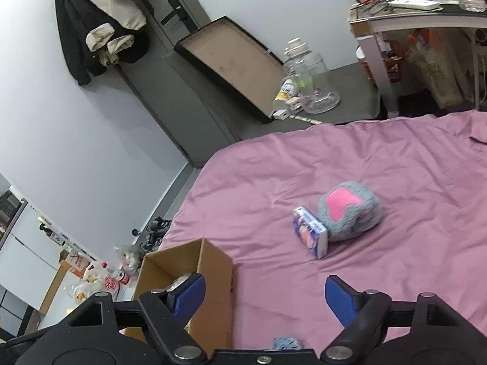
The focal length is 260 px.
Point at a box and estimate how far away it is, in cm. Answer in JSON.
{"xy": [309, 229], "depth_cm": 36.7}
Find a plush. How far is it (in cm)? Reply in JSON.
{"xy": [349, 209], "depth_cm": 32.7}
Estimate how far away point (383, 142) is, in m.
0.44
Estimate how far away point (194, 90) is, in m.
0.70
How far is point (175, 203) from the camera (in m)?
1.63
